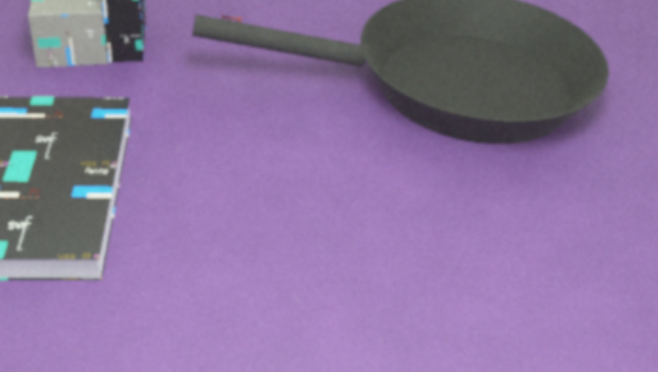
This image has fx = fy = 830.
Input: how far the box located at [67, 14] from the book located at [28, 192]
Report lengths in millimeters.
Output: 227 mm
Input: Nearer to camera: point [269, 46], or the book located at [28, 192]?
Output: The book located at [28, 192]
Input: distance from camera to the box located at [67, 14]? Report lengths in millimeters.
Output: 794 mm
